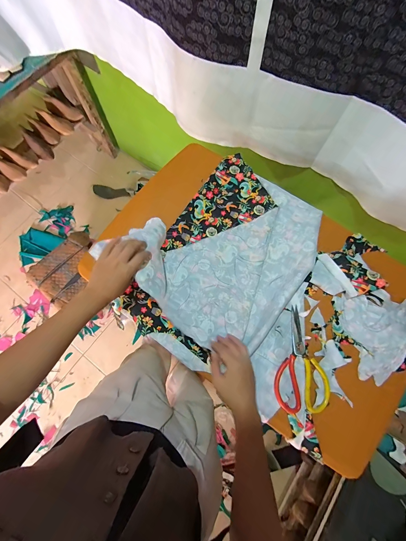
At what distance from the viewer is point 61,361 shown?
1.13 meters

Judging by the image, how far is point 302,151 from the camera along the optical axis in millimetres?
681

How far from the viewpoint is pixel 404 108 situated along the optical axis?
46.7 cm

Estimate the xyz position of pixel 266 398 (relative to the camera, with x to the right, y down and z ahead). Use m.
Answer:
(0.131, 0.264, 0.481)

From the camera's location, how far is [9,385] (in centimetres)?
31.4

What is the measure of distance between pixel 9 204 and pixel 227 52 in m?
1.40

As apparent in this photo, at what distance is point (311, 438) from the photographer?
0.46 metres

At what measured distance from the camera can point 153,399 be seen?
0.49 meters

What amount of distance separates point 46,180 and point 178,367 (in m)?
1.28

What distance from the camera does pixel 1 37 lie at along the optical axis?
2.403ft

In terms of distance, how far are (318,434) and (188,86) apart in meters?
0.92

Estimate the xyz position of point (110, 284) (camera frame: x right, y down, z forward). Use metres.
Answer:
(-0.165, 0.026, 0.416)

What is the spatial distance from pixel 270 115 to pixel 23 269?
4.524 ft

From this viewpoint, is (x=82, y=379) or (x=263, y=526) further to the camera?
(x=82, y=379)

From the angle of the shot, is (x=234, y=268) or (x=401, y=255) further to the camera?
(x=401, y=255)

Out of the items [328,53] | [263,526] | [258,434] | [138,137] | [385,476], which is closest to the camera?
[263,526]

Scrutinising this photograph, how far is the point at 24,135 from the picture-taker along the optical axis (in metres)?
1.18

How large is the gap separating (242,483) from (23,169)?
1496mm

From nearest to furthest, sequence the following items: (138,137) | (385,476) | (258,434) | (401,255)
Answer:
(258,434)
(385,476)
(401,255)
(138,137)

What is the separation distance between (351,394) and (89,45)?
4.432 feet

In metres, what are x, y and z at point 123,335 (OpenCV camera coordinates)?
(-0.401, 0.329, 1.178)

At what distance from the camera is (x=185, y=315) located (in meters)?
0.52

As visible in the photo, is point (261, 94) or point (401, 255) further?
point (401, 255)
